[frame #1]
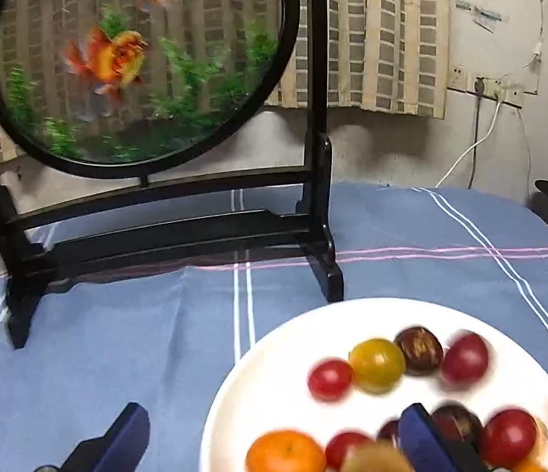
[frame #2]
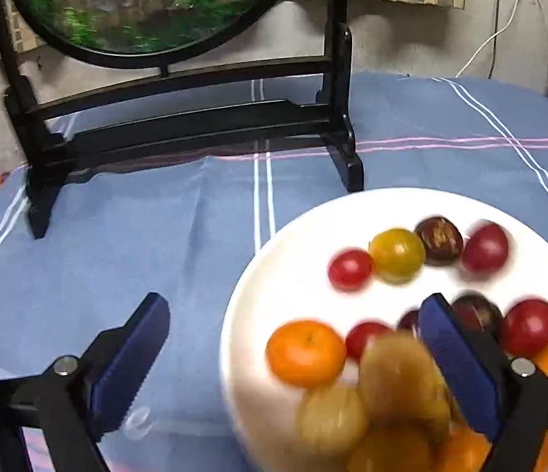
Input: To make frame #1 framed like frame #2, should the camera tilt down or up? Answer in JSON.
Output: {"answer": "down"}
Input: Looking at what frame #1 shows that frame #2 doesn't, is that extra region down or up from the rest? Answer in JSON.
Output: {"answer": "up"}
